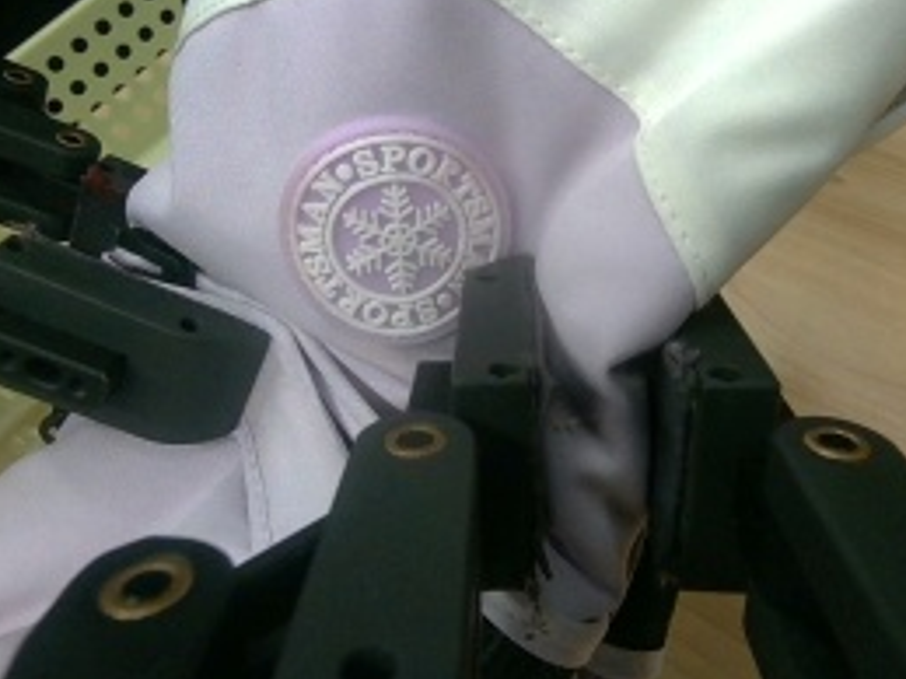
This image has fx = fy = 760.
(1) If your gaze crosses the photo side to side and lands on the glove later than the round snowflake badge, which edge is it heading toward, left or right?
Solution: right
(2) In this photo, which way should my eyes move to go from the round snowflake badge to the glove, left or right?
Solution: right
